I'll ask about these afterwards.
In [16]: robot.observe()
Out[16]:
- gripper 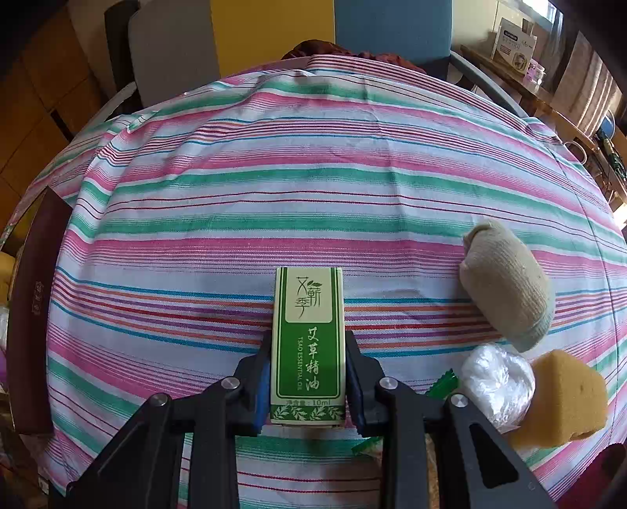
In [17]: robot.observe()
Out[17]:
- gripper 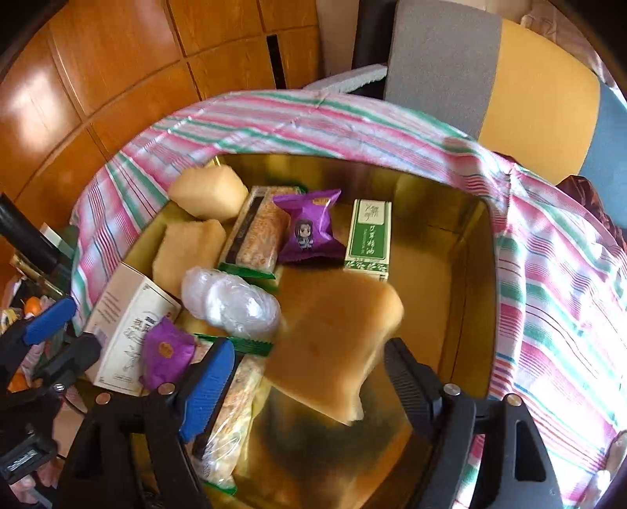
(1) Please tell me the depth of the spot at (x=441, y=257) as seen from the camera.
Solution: approx. 18.4 cm
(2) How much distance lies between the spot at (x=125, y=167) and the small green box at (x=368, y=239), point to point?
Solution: approx. 54.6 cm
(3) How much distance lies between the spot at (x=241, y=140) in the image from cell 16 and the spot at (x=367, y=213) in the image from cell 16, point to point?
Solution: approx. 13.6 cm
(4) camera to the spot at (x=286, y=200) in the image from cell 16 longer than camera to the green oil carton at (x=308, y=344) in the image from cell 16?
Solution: yes
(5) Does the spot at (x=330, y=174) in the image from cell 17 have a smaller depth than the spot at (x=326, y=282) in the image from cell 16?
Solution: no
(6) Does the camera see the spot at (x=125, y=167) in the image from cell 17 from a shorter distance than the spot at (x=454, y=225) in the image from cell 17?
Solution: no
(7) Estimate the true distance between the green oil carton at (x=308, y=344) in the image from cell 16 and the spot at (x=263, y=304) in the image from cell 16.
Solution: approx. 4.6 cm
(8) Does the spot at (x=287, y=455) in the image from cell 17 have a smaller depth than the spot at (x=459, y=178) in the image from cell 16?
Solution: yes
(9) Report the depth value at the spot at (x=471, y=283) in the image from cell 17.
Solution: approx. 15.1 cm
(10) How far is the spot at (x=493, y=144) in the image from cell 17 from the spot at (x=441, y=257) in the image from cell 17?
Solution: approx. 70.4 cm
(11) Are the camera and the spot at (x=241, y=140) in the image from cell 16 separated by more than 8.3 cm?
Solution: yes
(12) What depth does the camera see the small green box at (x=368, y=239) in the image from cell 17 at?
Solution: approx. 16.6 cm
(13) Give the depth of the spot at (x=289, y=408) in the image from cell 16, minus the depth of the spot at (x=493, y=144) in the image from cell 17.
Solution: -43.0 cm
